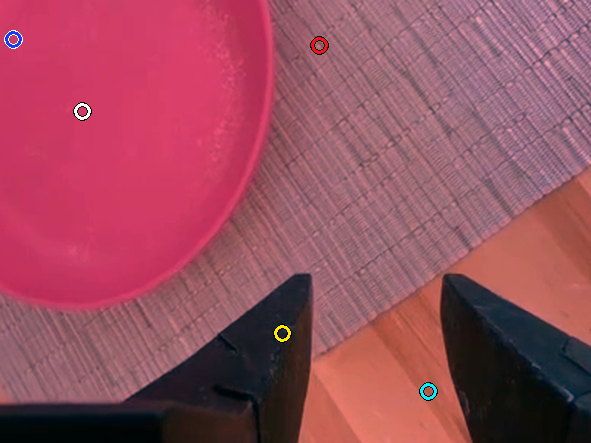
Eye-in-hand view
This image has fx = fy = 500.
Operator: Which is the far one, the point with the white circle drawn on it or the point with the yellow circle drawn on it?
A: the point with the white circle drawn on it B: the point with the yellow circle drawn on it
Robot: A
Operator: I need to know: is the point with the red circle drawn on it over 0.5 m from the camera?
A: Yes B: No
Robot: B
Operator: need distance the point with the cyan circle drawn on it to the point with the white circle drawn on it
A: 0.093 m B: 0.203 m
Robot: B
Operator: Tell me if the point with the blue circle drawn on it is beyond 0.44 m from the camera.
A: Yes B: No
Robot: B
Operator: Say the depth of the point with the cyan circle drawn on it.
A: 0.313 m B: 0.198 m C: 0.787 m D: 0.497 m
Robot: B
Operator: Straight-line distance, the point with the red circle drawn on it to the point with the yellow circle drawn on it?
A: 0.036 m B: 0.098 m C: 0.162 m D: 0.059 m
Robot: C
